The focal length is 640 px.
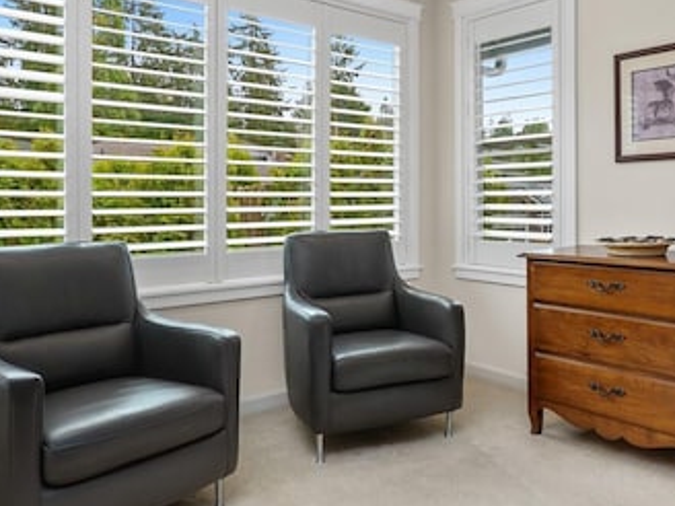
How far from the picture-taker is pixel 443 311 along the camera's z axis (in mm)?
3180

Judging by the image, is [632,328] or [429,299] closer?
[632,328]

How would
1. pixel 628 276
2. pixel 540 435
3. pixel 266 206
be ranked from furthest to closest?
pixel 266 206 → pixel 540 435 → pixel 628 276

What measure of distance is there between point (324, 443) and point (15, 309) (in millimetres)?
1430

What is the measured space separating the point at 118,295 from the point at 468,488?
163 cm

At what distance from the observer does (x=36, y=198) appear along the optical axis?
2966 millimetres

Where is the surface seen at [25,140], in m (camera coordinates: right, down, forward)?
(-1.31, -0.49, 2.92)

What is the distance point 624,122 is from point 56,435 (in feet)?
9.31

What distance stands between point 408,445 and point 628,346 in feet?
3.68

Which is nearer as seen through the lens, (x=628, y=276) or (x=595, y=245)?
(x=628, y=276)

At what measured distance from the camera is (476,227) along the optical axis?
4.12 m

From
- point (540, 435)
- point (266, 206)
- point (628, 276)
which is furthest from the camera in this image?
point (266, 206)

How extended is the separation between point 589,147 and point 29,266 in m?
2.72

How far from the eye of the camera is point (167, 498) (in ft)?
7.78

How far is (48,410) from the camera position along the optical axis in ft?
7.68

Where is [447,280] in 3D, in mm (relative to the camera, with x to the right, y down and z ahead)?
(765, 184, 4352)

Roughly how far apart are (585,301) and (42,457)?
2.13 m

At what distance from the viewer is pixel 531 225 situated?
147 inches

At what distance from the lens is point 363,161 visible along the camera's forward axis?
405 centimetres

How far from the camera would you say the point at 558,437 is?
307 centimetres

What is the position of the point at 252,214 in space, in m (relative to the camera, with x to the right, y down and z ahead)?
(-0.45, -0.22, 3.62)

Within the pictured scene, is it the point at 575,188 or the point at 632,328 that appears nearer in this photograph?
the point at 632,328

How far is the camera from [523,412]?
3.45 m
